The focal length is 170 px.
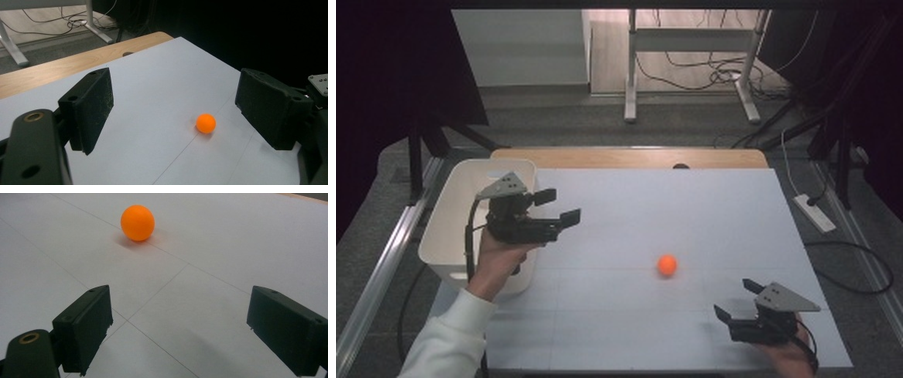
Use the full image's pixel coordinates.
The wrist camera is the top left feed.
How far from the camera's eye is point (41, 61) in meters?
1.389

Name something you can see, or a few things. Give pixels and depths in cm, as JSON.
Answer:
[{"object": "orange ball", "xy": [205, 123], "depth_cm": 33.3}]

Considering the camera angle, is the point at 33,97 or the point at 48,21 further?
the point at 48,21

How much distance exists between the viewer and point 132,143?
30.2cm

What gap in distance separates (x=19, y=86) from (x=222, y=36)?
125.3cm

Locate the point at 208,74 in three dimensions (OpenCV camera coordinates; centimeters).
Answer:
(14.1, -5.8, 53.0)

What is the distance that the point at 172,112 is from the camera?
0.377 meters

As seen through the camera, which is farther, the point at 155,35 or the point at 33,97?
the point at 155,35

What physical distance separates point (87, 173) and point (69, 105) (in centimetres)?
23.0

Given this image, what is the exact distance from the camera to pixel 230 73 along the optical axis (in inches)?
22.29

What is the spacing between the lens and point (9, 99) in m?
0.312

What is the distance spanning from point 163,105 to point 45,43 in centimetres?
172.0

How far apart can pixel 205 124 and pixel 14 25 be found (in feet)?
7.223

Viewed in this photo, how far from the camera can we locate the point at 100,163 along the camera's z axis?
0.265 m

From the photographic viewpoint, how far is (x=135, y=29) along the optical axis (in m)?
1.956

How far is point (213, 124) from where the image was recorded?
0.337m

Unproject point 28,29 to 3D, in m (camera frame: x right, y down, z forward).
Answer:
(-1.366, -0.640, 1.685)

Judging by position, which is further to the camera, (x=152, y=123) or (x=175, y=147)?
(x=152, y=123)
